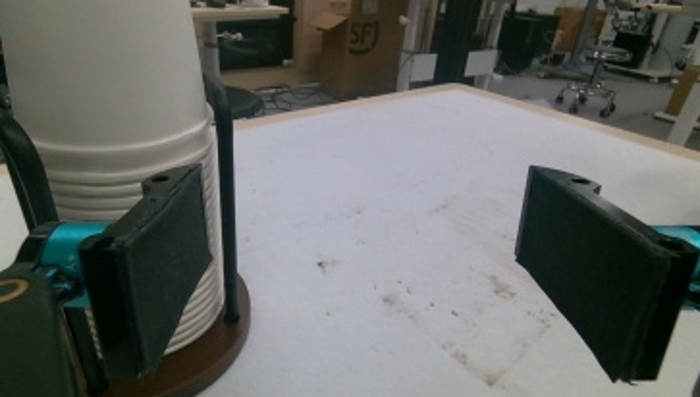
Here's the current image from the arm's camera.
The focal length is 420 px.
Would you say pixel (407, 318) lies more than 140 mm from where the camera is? yes
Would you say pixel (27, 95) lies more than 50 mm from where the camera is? yes
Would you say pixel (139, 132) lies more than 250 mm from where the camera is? no
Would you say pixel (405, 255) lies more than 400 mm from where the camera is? no
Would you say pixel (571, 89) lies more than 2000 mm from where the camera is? yes
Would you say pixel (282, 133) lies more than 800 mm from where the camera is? no
